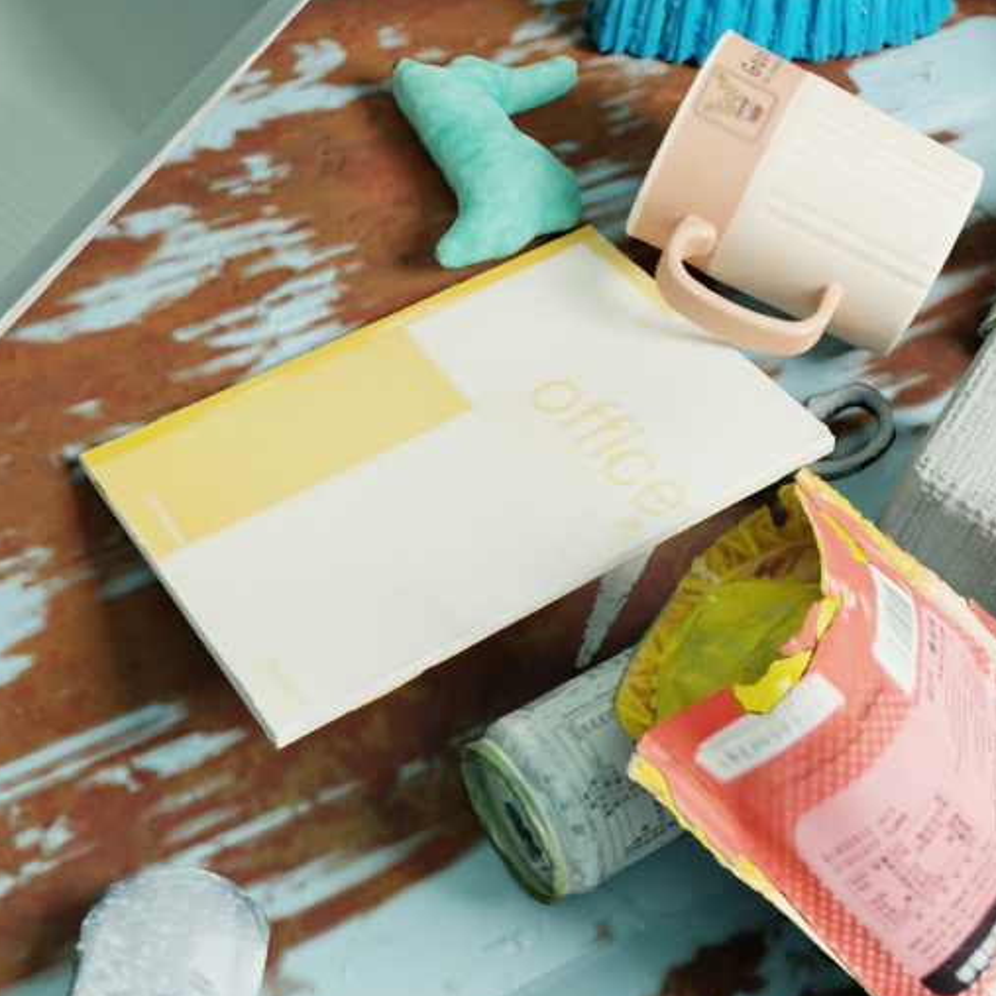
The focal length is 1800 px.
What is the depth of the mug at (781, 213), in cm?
64.7
